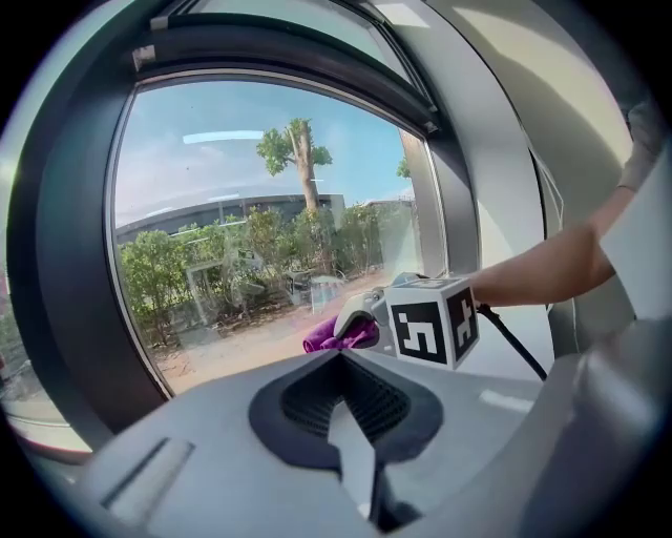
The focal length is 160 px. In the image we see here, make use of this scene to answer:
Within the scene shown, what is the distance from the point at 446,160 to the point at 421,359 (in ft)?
2.228

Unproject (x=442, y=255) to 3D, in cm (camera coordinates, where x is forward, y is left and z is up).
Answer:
(58.0, -41.6, 6.0)

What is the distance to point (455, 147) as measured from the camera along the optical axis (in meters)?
0.419

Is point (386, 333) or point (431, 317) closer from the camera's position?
point (431, 317)

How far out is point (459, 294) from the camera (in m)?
0.109

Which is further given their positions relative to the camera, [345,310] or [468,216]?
[468,216]

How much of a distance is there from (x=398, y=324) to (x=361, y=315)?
90mm

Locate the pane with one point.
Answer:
(261, 211)

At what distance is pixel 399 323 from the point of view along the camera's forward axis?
14.0 centimetres

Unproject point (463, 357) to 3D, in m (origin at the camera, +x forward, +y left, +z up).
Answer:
(0.107, -0.107, -0.076)

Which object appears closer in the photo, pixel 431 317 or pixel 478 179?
pixel 431 317

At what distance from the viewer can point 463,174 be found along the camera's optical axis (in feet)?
1.434

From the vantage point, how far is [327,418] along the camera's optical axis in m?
0.082

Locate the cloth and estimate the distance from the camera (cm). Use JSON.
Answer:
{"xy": [341, 337], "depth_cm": 24.7}

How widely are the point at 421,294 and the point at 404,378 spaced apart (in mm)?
71

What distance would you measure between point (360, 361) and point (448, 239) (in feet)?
2.115

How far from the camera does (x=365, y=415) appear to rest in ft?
0.255

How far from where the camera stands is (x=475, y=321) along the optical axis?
115mm

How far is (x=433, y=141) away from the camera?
1.527 ft
